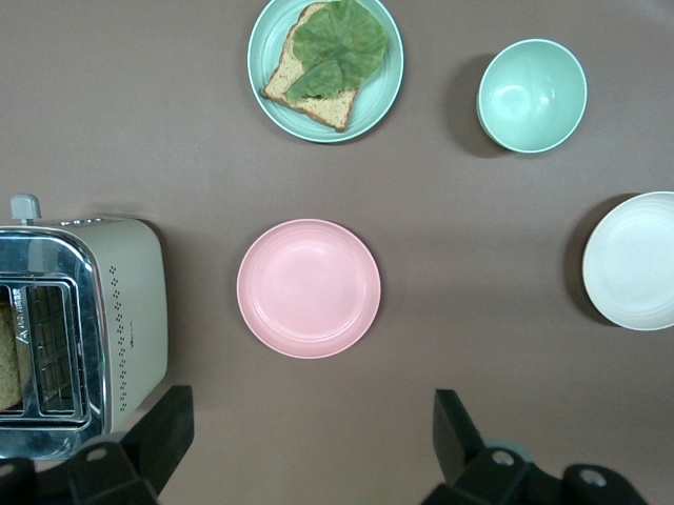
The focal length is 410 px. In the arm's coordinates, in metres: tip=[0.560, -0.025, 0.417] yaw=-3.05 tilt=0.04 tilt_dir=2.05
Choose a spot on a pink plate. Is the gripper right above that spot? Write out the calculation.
Pink plate: at (308, 283)
Going straight down, the gripper lands at: (329, 265)
Error right in the picture ≈ -0.030 m
Error up in the picture ≈ -0.024 m
Picture right, in the arm's axes = (cos(yaw), sin(yaw)) = (cos(-3.05), sin(-3.05)) = (-0.996, -0.091)
Picture up, in the arm's axes = (-sin(yaw), cos(yaw)) = (0.091, -0.996)
Move = error right · picture right + error up · picture up = -0.030 · (-0.996, -0.091) + (-0.024) · (0.091, -0.996) = (0.028, 0.027) m
New position = tip + move = (0.560, -0.025) + (0.028, 0.027) = (0.588, 0.002) m
Distance to move = √(0.028² + 0.027²) = 0.039 m
Lined up (within 0.02 m)? 0.039 ≥ 0.02, so no
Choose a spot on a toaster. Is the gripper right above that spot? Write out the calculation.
Toaster: at (82, 286)
Going straight down, the gripper lands at: (329, 265)
Error right in the picture ≈ -0.242 m
Error up in the picture ≈ 0.008 m (measured in the arm's xy plane; from this camera angle, the point appears below the landing spot)
Picture right, in the arm's axes = (cos(yaw), sin(yaw)) = (cos(-3.05), sin(-3.05)) = (-0.996, -0.091)
Picture up, in the arm's axes = (-sin(yaw), cos(yaw)) = (0.091, -0.996)
Move = error right · picture right + error up · picture up = -0.242 · (-0.996, -0.091) + 0.008 · (0.091, -0.996) = (0.242, 0.014) m
New position = tip + move = (0.560, -0.025) + (0.242, 0.014) = (0.802, -0.011) m
Distance to move = √(0.242² + 0.014²) = 0.242 m
Lined up (within 0.02 m)? 0.242 ≥ 0.02, so no
